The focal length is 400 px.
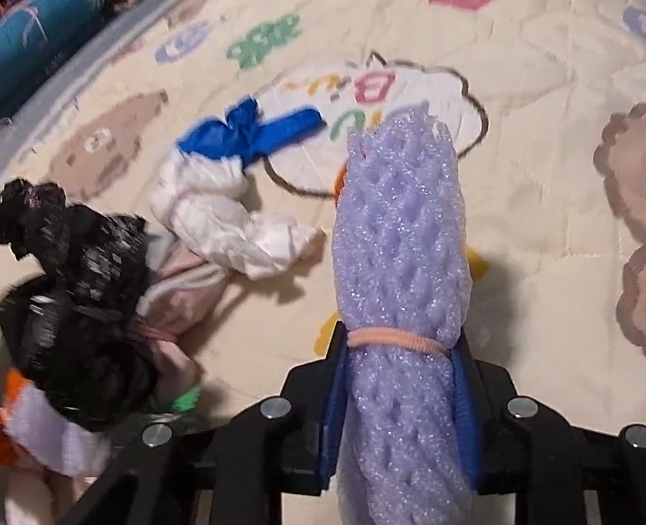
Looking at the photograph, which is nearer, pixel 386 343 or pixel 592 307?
pixel 386 343

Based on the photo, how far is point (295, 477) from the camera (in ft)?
0.226

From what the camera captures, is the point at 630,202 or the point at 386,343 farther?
the point at 630,202

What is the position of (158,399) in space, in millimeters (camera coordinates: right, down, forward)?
(-76, 62, 161)

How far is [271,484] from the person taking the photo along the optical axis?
64mm

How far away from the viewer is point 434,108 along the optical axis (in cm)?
23.4

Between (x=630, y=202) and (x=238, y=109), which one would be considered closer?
(x=630, y=202)

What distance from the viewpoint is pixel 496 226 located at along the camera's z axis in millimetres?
175

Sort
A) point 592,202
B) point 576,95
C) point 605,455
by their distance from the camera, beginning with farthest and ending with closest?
point 576,95 > point 592,202 > point 605,455

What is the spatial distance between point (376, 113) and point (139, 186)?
218mm

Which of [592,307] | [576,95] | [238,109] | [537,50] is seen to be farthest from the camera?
[238,109]

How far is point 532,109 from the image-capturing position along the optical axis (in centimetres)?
20.3

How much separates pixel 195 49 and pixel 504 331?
1.664ft

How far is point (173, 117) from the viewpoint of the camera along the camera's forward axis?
1.214 ft

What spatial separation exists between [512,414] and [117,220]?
0.218 meters

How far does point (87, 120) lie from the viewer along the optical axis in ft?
1.602

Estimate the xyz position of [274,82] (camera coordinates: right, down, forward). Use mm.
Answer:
(-48, -159, 329)

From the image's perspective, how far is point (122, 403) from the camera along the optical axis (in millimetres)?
144

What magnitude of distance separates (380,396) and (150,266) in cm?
15.0

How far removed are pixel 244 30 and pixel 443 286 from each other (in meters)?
0.462

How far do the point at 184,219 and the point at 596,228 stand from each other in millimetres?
210

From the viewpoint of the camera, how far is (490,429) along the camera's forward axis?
72mm

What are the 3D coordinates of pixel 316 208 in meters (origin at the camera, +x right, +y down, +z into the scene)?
(-0.004, -0.031, 0.232)
